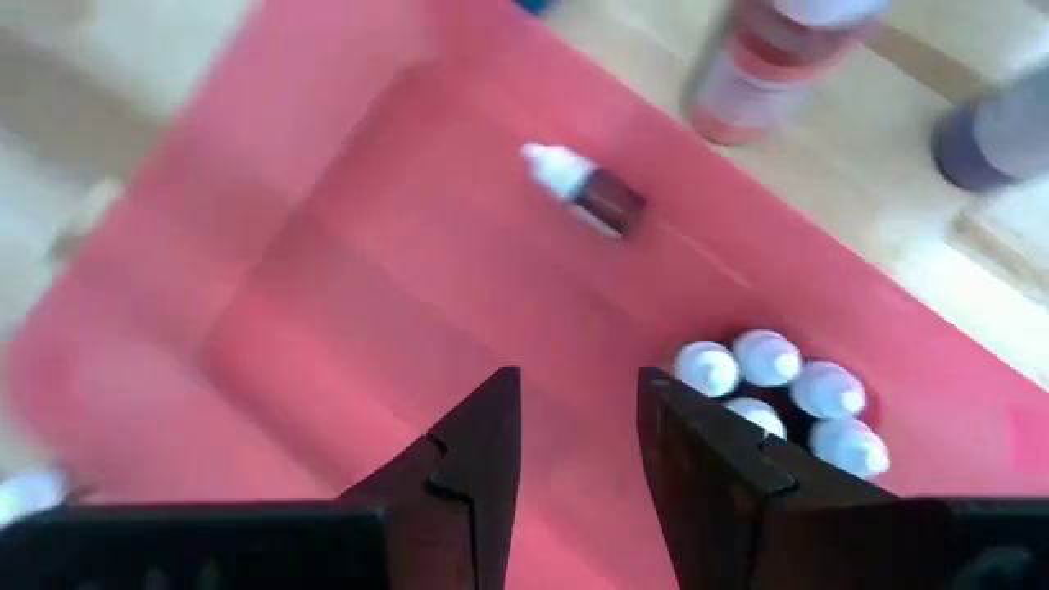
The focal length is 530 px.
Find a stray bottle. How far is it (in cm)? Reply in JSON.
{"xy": [607, 204], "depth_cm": 19.1}
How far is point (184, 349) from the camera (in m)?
0.22
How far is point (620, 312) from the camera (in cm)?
20.7
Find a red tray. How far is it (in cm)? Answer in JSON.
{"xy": [333, 261], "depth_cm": 21.7}
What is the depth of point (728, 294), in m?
0.20
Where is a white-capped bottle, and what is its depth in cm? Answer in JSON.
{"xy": [705, 363], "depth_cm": 16.4}
